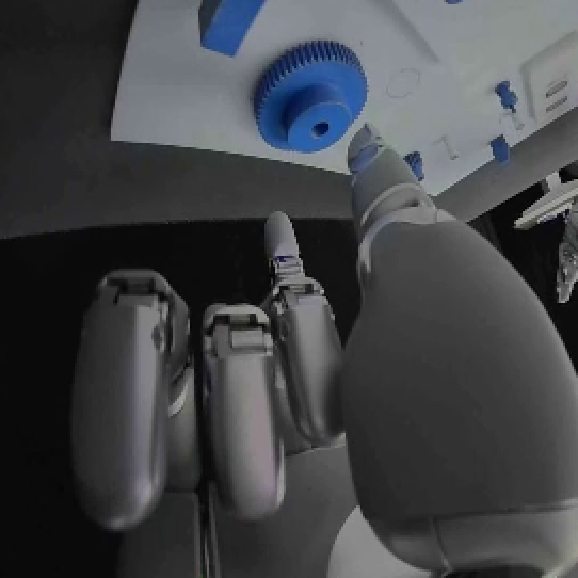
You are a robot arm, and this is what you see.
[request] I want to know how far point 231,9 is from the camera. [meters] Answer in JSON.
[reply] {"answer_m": 0.067}
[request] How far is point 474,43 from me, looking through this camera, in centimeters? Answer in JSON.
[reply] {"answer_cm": 11.3}
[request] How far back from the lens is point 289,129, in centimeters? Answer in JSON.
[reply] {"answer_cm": 13.2}
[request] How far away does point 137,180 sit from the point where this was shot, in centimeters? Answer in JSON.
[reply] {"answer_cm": 16.8}
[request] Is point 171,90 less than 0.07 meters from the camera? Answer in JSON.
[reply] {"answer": false}
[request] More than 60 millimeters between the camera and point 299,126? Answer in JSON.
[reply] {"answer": true}
